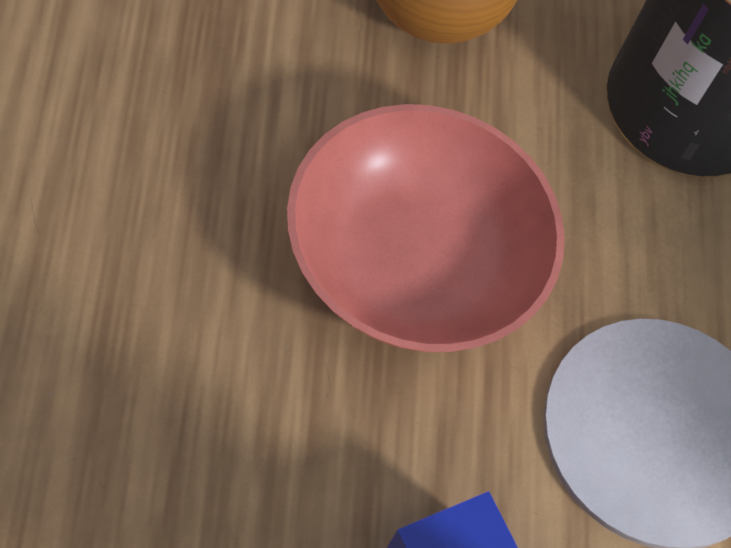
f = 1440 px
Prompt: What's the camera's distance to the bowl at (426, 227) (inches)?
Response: 22.5 inches

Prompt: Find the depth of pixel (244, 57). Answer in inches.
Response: 23.6 inches

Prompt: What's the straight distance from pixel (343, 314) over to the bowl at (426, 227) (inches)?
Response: 2.7 inches

